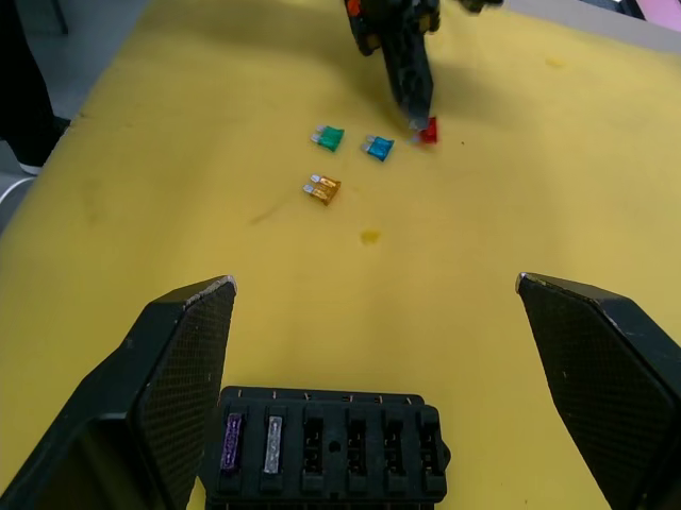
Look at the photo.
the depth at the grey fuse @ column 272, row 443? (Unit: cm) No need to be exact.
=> 16 cm from the camera.
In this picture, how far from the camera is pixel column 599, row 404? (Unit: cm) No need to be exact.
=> It's 7 cm away.
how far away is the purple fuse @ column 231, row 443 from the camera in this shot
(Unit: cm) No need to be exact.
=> Maybe 15 cm.
